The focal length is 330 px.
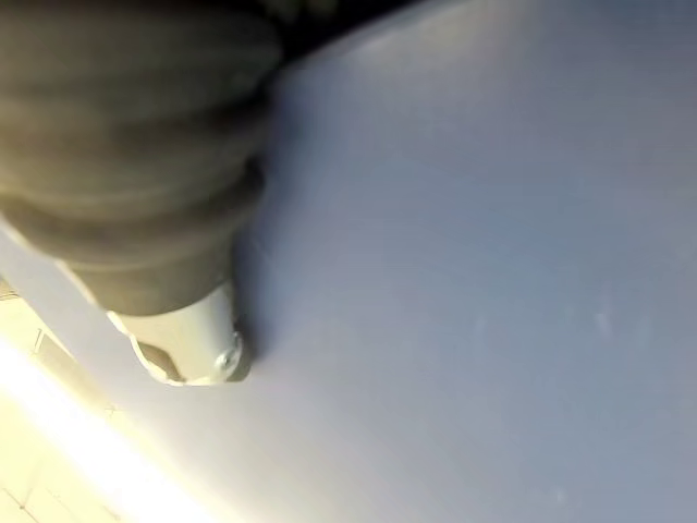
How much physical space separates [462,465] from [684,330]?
0.099m

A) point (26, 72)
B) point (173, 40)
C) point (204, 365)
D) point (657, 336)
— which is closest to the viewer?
point (26, 72)

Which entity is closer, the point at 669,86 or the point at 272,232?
the point at 669,86

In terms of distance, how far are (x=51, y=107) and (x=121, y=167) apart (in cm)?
2.5

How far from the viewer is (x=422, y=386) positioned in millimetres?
150

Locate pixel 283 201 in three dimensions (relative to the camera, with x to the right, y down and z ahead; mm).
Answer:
(-23, -30, 134)

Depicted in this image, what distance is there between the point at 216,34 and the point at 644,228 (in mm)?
134

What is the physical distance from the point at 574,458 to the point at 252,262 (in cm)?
15.9

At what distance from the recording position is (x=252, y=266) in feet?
0.465

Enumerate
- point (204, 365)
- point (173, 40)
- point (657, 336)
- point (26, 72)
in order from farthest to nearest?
1. point (204, 365)
2. point (657, 336)
3. point (173, 40)
4. point (26, 72)

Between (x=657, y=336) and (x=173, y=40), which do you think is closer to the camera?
(x=173, y=40)

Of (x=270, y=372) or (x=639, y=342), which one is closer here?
(x=639, y=342)

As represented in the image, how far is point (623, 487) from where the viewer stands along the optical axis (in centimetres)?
13.0

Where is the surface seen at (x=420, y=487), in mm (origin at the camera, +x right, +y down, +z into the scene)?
(37, 98, 152)

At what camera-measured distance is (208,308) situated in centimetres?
13.0

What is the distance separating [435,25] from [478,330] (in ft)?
0.349

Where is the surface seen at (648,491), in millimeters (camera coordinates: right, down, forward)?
(123, 86, 127)

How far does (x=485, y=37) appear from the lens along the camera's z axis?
94 millimetres

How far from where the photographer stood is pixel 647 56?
0.265 feet

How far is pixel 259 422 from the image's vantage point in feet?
0.592

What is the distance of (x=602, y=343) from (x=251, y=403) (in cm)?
16.0

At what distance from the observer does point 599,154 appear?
8.7 cm

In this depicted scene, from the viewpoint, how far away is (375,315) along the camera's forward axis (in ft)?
0.455
